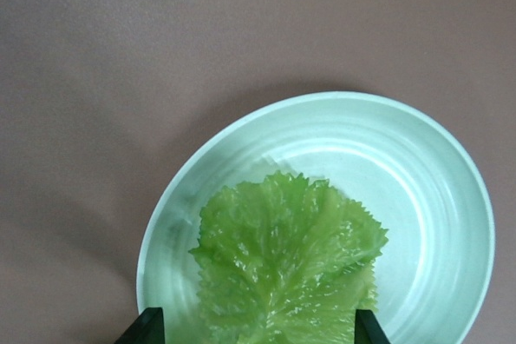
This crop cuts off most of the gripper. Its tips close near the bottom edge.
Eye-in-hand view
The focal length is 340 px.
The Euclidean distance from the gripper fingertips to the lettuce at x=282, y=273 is 0.03 m.
